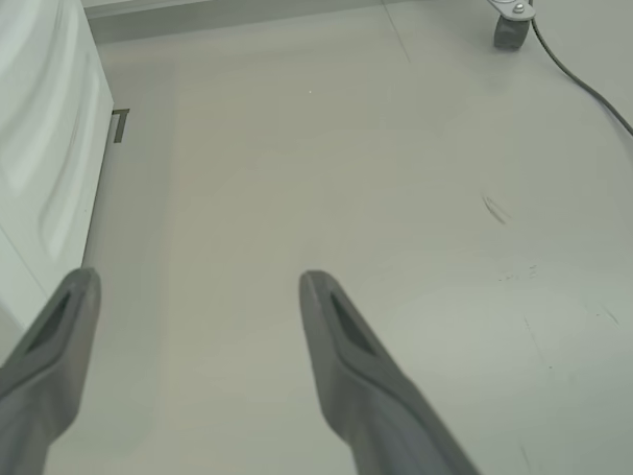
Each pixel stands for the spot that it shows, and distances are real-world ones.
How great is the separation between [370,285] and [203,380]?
0.200 meters

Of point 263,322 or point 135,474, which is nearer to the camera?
point 135,474

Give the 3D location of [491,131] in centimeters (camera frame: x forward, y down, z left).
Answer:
(73.8, -13.4, -21.1)

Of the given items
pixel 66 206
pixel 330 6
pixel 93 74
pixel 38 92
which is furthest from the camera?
pixel 330 6

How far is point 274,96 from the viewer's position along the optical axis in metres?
0.803

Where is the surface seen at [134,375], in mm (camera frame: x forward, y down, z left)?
(475, 135, 178)

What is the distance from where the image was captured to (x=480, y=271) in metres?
0.579

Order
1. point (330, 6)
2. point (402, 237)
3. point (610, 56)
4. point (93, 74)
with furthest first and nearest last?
point (330, 6), point (610, 56), point (93, 74), point (402, 237)

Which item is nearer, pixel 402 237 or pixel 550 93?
pixel 402 237

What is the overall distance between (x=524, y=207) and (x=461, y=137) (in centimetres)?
13.5

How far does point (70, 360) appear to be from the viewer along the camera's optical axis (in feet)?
0.265

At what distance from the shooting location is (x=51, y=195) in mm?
477

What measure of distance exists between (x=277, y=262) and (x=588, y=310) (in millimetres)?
295

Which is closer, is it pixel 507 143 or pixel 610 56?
pixel 507 143

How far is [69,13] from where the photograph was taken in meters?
0.588

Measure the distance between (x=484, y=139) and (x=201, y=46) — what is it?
0.501m

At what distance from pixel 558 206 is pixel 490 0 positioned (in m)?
0.380

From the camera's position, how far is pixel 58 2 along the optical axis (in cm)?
54.9

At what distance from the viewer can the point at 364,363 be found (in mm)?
93

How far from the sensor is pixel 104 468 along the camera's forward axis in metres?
0.410

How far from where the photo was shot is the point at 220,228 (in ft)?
2.018

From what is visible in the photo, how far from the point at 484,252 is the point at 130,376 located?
38.7 cm

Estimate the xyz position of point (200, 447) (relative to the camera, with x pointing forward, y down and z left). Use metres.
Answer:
(0.432, 0.184, 0.100)
